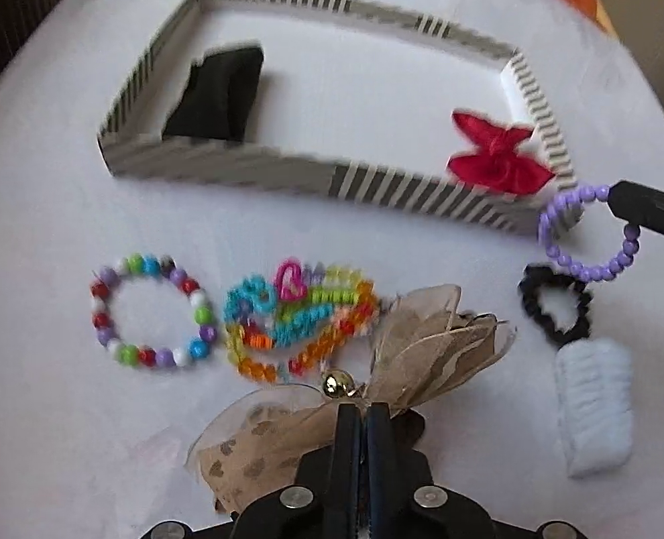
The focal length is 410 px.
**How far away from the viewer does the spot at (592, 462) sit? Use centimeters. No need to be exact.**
19

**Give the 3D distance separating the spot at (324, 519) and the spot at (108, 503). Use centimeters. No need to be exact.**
15

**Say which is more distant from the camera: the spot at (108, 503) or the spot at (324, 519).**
spot at (108, 503)

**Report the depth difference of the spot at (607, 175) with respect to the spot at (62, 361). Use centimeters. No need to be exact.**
18

